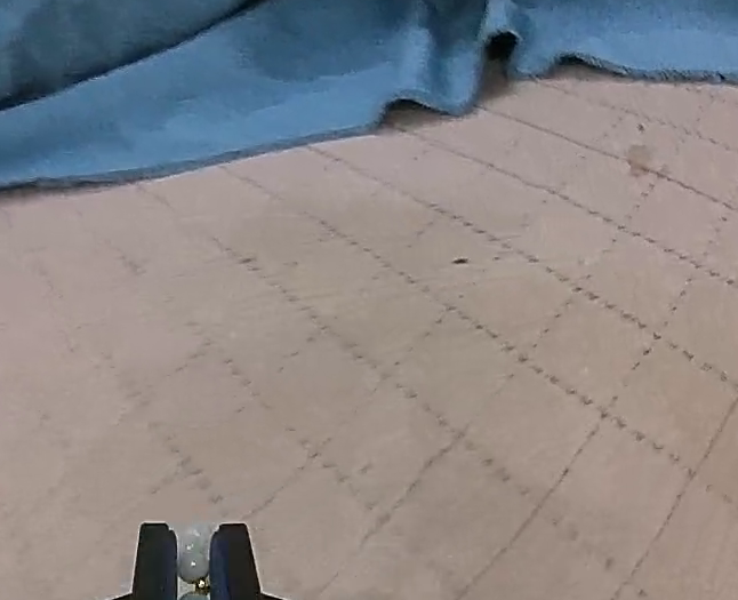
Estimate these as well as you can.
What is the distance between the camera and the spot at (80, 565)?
0.205 meters
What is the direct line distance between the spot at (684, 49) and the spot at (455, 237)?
0.174 meters
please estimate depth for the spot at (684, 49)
0.316 meters
